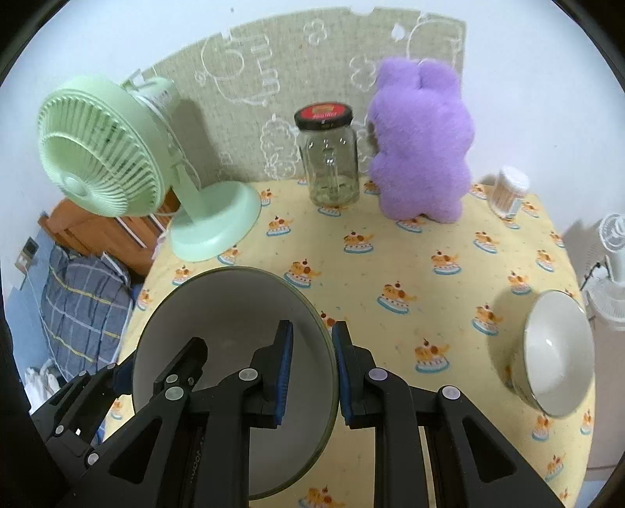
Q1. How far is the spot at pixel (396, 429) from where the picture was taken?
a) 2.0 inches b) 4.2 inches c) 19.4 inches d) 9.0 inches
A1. a) 2.0 inches

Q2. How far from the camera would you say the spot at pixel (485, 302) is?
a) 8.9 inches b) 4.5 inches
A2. a) 8.9 inches

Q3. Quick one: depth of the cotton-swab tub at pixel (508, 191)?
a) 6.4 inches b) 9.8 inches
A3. b) 9.8 inches

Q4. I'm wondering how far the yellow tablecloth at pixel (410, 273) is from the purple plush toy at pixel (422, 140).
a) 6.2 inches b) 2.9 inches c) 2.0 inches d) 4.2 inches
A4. a) 6.2 inches

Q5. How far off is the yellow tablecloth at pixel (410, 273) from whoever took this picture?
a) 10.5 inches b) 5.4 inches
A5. a) 10.5 inches

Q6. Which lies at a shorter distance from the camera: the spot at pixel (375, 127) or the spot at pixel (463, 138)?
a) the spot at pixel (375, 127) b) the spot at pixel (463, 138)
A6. b) the spot at pixel (463, 138)

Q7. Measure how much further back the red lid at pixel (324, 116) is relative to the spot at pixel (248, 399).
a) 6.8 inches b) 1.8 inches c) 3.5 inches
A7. a) 6.8 inches

